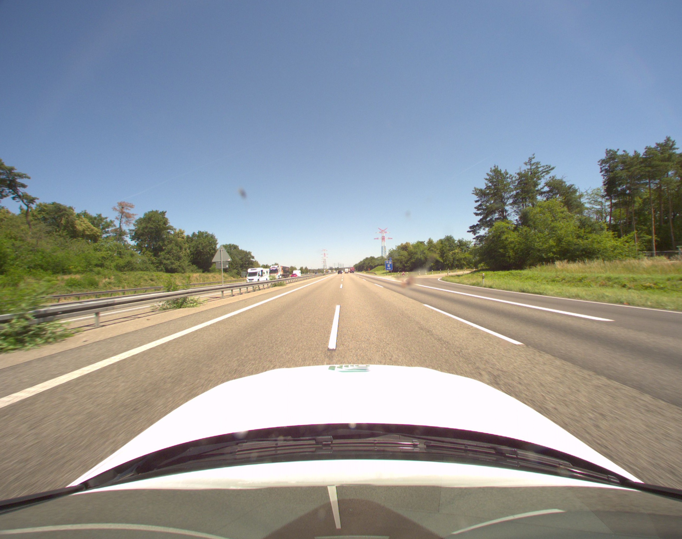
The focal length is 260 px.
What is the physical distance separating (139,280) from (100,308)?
42315 millimetres

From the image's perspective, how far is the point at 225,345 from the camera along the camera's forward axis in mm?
5297

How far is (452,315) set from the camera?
828 cm

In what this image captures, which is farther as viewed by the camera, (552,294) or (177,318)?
(552,294)

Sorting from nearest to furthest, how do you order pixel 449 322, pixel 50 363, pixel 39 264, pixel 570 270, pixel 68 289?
1. pixel 50 363
2. pixel 449 322
3. pixel 570 270
4. pixel 68 289
5. pixel 39 264

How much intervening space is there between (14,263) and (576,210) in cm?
6573

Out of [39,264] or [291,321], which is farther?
[39,264]

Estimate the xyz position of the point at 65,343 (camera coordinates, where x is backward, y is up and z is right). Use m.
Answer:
(-5.70, -1.66, -6.26)

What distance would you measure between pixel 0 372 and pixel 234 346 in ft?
11.0

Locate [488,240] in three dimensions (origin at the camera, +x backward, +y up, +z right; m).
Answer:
(-46.13, 4.83, 25.81)

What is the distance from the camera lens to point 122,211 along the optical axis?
6341 cm

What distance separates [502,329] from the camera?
20.4ft

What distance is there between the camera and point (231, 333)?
6.32 meters

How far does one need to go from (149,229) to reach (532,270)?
8195 cm

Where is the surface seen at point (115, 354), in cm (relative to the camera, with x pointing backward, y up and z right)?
(-482, -161, -435)

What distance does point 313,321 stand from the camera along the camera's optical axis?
25.2 ft

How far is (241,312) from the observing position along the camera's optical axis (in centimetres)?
952

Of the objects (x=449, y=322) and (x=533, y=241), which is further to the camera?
(x=533, y=241)

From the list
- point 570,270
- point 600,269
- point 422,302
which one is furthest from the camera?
point 570,270

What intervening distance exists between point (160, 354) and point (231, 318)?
346 cm

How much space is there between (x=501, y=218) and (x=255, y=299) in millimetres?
44005

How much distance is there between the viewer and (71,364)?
4.30 meters

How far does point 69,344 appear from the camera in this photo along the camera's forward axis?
18.2ft
